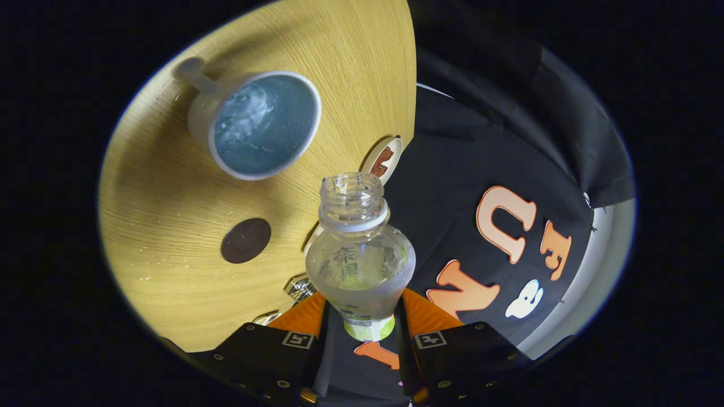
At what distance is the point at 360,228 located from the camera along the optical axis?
7.9 cm

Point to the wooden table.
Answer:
(169,198)

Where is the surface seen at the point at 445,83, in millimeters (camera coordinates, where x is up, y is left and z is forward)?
(728, -390, 642)

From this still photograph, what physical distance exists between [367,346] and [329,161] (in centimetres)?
81.1

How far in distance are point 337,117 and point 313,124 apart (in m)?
0.187

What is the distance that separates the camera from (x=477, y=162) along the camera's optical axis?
0.706 metres

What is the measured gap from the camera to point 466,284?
22.76 inches

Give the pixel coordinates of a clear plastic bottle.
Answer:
(359, 254)

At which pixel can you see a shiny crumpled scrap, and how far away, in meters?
(300, 290), 0.477 meters

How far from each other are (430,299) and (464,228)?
1.095ft

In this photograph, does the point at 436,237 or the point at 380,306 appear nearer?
the point at 380,306

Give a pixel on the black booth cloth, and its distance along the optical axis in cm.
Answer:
[469, 169], 70.2 cm

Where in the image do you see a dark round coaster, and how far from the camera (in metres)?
[245, 241], 0.251 metres

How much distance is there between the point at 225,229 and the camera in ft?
0.670

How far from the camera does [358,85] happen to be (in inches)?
9.57

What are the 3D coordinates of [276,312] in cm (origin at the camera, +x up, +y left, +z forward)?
(-50.3, 39.1, 61.7)

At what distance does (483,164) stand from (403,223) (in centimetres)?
49.6

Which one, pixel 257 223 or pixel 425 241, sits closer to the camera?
pixel 257 223

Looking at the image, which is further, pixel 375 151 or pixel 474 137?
pixel 474 137

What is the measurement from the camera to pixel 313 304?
4.30 inches

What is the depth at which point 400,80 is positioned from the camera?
32.1 cm

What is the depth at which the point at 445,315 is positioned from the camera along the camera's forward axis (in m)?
0.088

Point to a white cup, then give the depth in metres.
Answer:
(263, 124), 0.132 metres
